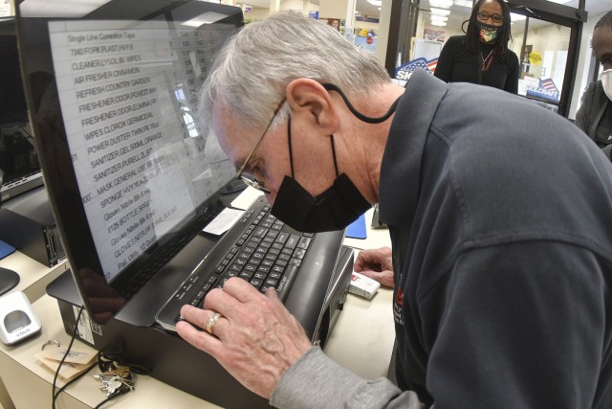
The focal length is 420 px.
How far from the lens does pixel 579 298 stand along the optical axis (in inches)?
15.8

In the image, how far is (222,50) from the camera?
701mm

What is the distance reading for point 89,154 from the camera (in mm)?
526

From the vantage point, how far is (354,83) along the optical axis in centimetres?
63

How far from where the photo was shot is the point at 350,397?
514mm

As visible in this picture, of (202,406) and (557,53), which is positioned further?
(557,53)

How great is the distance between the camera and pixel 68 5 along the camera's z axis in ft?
1.65

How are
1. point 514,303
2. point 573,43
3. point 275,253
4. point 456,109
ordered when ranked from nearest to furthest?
point 514,303 < point 456,109 < point 275,253 < point 573,43

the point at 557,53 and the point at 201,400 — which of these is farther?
the point at 557,53

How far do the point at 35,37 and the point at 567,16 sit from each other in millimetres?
4318

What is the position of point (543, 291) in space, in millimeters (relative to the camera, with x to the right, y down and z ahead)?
(223, 82, 396)

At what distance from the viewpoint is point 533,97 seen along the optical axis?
4.14 metres

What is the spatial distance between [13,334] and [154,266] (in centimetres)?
25

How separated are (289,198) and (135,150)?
0.82ft

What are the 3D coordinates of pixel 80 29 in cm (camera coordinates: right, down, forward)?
(-28, -22, 52)

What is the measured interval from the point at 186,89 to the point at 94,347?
1.53ft

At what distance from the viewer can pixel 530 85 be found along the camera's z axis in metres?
4.14

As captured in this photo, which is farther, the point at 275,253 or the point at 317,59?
the point at 275,253

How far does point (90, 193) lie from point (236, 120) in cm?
23

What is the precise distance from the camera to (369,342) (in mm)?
749

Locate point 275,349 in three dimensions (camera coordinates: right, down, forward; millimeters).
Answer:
(-41, 198, 579)

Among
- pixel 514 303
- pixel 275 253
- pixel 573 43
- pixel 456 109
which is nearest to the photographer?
pixel 514 303

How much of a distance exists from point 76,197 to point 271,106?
0.29 meters
